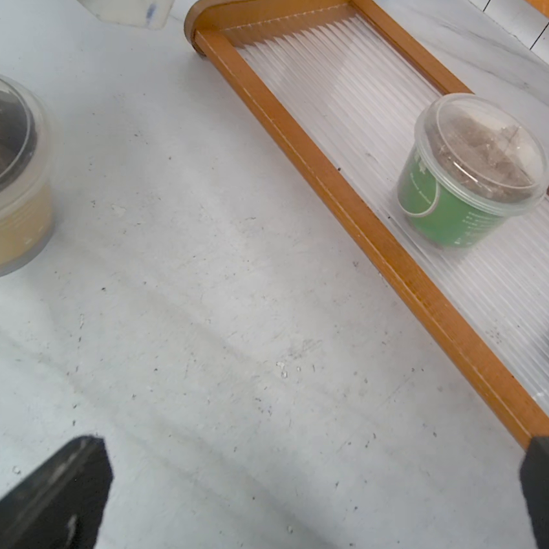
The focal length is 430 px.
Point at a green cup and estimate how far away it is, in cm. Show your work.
Pixel: (477, 172)
Edge pixels: (423, 234), (511, 117)
Span in the image = √((511 - 423)² + (234 - 117)²) = 146 px
Real span ≈ 8.4 cm
Distance from the camera = focal length × real span / span in the image = 430 × 8.4 / 146 = 24.7 cm
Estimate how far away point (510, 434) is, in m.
0.236
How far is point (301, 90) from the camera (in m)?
0.351
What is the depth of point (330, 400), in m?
0.222
